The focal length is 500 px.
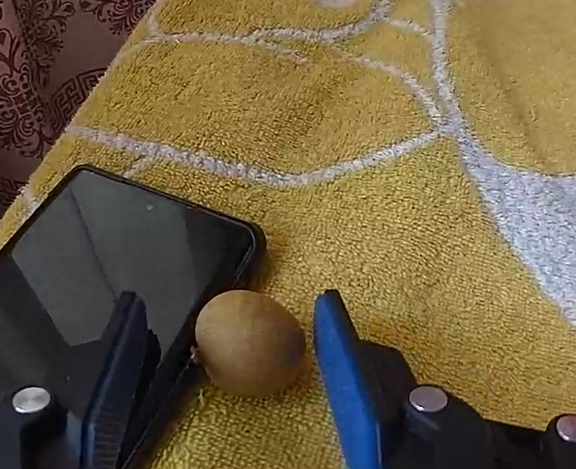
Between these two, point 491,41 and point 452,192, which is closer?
point 452,192

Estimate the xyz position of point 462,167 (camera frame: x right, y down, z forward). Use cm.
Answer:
(6.6, -2.4, 17.8)

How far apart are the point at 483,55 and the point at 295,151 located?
4.24 inches

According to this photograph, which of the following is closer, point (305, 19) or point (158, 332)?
point (158, 332)

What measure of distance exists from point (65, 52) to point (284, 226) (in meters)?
0.498

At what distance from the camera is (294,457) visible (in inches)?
4.65

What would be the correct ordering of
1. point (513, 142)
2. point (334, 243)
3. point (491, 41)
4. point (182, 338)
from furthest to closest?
point (491, 41) → point (513, 142) → point (334, 243) → point (182, 338)

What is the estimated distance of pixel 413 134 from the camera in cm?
18.6

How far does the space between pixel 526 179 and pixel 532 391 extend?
0.272 feet

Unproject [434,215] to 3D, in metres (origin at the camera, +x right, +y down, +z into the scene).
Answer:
(0.050, -0.006, 0.166)

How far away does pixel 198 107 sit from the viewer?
195 mm

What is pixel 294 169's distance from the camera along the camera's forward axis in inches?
7.17

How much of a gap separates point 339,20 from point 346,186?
10.7 cm

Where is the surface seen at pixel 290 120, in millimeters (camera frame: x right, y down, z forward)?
(1, -45, 195)

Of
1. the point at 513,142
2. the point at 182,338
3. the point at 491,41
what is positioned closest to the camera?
the point at 182,338

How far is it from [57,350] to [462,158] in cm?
15.3

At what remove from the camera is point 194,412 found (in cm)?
12.3

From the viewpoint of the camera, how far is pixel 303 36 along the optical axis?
0.225 meters

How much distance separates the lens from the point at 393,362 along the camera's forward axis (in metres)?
0.096

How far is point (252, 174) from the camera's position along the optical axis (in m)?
0.179

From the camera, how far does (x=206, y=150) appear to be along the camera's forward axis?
0.602ft

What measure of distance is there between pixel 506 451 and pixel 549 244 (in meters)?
0.106

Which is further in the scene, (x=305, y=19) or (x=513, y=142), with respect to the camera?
(x=305, y=19)
